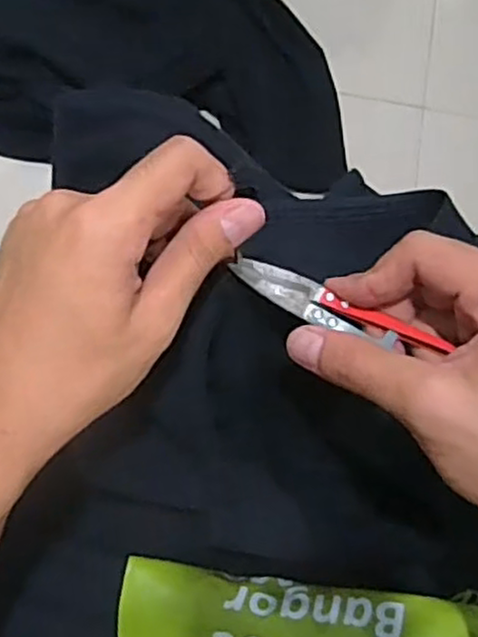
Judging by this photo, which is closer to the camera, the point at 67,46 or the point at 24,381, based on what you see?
the point at 24,381

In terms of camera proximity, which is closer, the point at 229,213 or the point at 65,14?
the point at 229,213

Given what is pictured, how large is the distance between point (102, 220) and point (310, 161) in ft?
2.07

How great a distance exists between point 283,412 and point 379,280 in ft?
0.31

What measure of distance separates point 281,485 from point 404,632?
0.339 ft

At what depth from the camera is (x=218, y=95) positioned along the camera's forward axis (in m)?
0.84

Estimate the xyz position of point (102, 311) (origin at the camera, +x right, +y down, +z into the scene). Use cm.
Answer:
(-4.8, -0.2, 25.3)

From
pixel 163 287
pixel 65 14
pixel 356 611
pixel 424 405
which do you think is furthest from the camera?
pixel 65 14

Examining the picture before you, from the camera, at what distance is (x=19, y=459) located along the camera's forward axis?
0.851ft

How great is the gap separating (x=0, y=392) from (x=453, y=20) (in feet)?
2.69

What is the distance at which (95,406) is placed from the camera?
0.869ft

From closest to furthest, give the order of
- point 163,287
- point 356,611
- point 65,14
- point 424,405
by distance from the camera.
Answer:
point 424,405, point 163,287, point 356,611, point 65,14

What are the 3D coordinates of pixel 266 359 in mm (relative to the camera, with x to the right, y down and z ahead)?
(13, 19, 320)

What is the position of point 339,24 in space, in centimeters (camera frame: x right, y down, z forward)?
(12.4, -35.8, 86.6)

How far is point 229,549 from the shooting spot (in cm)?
37.2

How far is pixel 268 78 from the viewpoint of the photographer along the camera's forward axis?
85.2cm

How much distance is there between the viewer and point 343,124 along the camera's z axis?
2.809ft

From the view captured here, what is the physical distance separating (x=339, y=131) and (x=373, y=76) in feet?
0.27

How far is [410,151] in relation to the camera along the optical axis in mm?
870

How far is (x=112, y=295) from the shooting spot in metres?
0.25

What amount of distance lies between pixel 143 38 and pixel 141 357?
2.106 ft

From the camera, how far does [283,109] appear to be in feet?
2.79

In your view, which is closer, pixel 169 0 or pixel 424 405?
pixel 424 405
